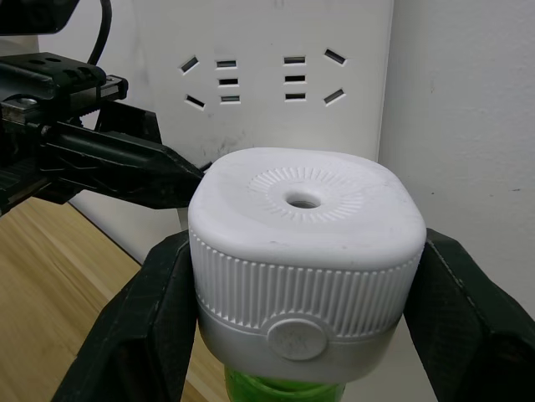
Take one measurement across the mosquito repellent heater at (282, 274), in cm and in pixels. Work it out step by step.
Actual size ≈ 5.1 cm
Edge pixels: (194, 274), (415, 274)
Size in pixels = 415 - 194 = 221 px
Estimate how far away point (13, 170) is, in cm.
12.7
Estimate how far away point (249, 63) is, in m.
0.114
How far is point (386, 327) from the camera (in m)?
0.075
